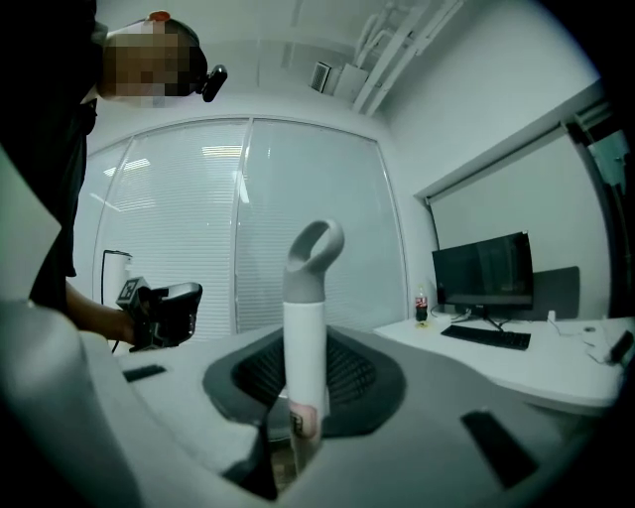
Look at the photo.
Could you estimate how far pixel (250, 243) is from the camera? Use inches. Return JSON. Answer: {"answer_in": 31.6}
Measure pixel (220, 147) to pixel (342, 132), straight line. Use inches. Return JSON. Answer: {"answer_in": 40.7}
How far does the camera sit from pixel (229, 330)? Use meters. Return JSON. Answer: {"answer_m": 0.691}
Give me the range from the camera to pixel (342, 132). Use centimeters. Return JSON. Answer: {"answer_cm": 113.0}
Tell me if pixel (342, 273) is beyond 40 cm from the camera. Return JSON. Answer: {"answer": true}
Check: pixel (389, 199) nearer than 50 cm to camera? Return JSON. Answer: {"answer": false}
